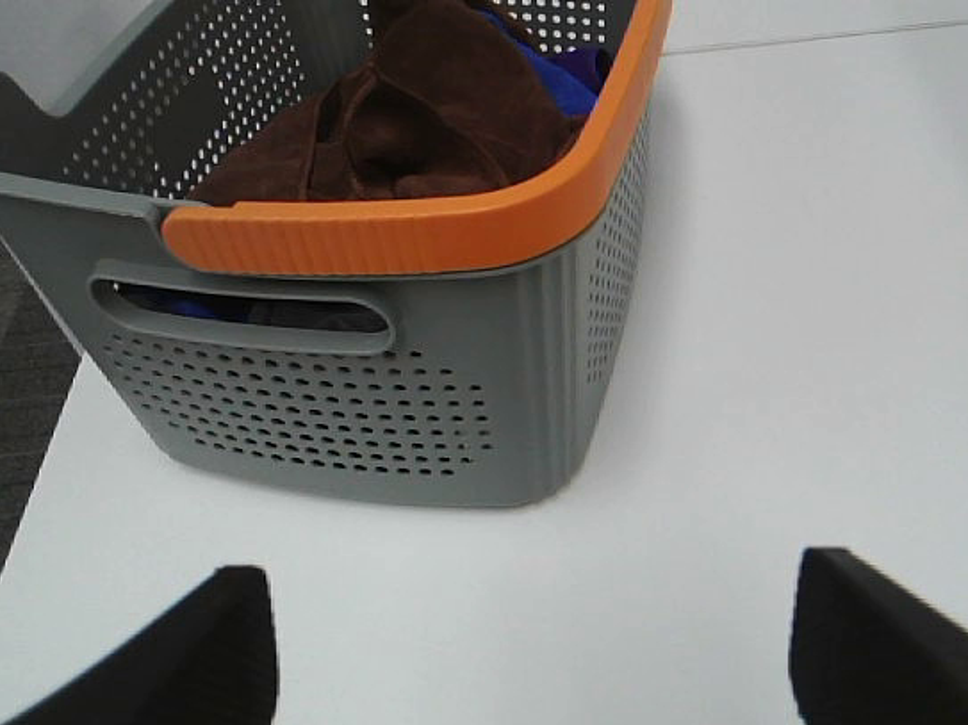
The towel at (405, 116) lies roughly 38.7 cm from the fingertips.
